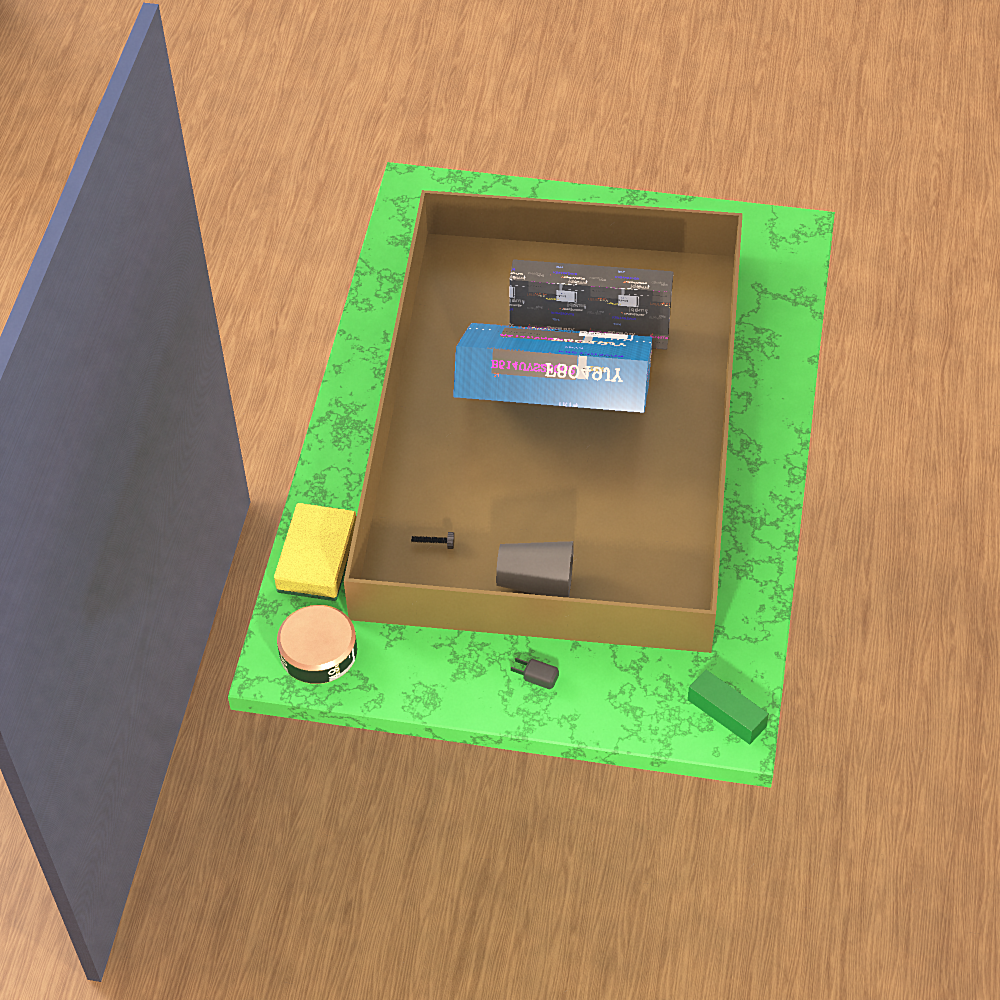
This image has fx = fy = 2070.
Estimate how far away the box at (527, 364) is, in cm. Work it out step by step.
Actual span: about 22.1 cm
Opposite edges: (455, 359), (649, 374)
Apparent span = sqrt((649 - 455)^2 + (374 - 359)^2) = 195 px
Distance from the camera = focal length * actual span / apparent span = 2070 * 22.1 / 195 = 234.6 cm
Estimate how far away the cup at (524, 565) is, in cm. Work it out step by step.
Actual span: about 8.3 cm
Opposite edges: (497, 563), (571, 569)
Apparent span = sqrt((571 - 497)^2 + (569 - 563)^2) = 74 px
Distance from the camera = focal length * actual span / apparent span = 2070 * 8.3 / 74 = 232.2 cm
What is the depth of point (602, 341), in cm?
242.2
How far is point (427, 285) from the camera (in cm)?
258.9
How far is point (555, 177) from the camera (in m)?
3.87
